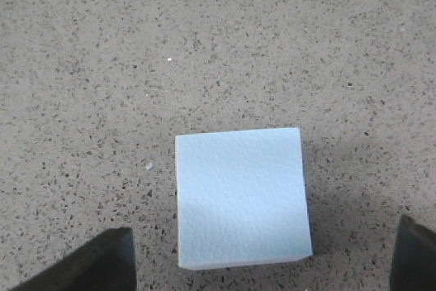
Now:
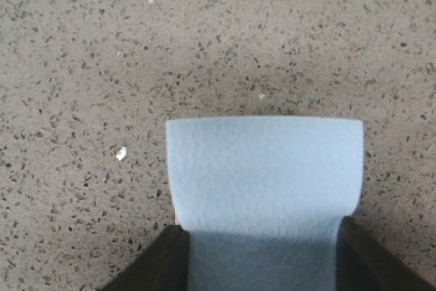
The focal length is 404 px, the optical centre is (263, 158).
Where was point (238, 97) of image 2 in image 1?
[232, 123]
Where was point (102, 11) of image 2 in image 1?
[135, 66]
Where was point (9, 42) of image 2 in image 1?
[68, 89]
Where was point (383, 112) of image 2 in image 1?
[337, 130]
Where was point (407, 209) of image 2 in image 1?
[357, 199]
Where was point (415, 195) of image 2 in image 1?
[363, 189]
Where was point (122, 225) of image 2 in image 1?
[150, 216]
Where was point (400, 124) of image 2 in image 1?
[350, 139]
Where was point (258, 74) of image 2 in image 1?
[247, 107]
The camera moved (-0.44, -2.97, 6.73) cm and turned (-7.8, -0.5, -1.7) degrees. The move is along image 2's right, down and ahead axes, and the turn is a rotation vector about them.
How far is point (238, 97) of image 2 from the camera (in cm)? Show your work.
Match in image 1: (232, 123)
Lens distortion: small
Corrected for the turn = (232, 123) rotated by (7.8, 0.5, 1.7) degrees = (237, 66)
Parallax in y = 66 - 97 = -31 px
Pixels from centre = 66 - 158 = -92 px
Depth = (focal length · move down - pixels from centre · move ahead) / parallax = (404 · (-2.97) - (-92) · 6.73) / (-31) = (-1199.88 - (-619.16)) / (-31) = -580.72 / (-31) = 18.7 cm
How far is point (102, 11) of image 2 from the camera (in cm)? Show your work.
Match in image 1: (135, 66)
Lens distortion: small
Corrected for the turn = (135, 66) rotated by (7.8, 0.5, 1.7) degrees = (137, 2)
Parallax in x = 137 - 102 = 35 px
Pixels from centre = 137 - 263 = -126 px
Depth = (focal length · move right - pixels from centre · move ahead) / parallax = (404 · (-0.44) - (-126) · 6.73) / 35 = (-177.76 - (-847.98)) / 35 = 670.22 / 35 = 19.1 cm
